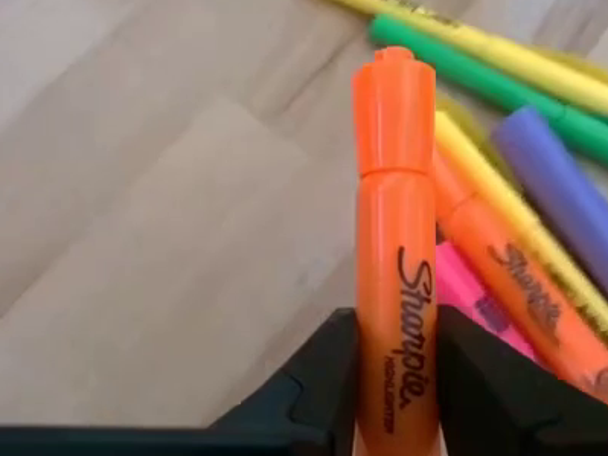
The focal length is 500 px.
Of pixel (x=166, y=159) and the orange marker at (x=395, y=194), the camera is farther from pixel (x=166, y=159).
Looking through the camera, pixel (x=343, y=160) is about 0.166 m away.
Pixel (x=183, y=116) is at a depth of 0.171 m.
